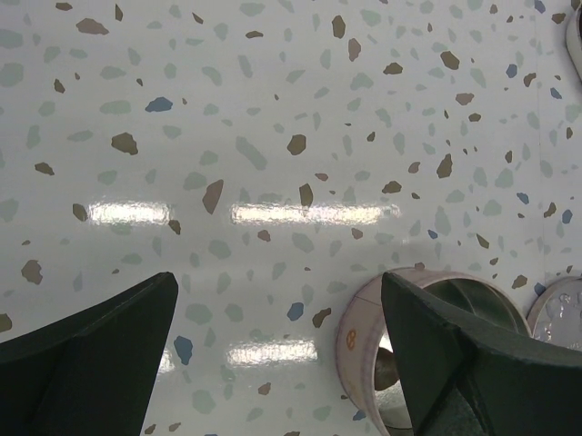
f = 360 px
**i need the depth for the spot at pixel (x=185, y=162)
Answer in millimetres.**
approximately 269 millimetres

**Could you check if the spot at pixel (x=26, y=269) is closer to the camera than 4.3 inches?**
nope

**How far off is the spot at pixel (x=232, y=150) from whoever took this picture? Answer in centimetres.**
approximately 27.7 centimetres

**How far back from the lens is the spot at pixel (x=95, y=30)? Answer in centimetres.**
approximately 25.8 centimetres

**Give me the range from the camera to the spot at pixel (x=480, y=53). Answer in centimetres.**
approximately 33.9 centimetres

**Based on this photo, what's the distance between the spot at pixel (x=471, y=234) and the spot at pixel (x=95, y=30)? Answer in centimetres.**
approximately 35.2 centimetres

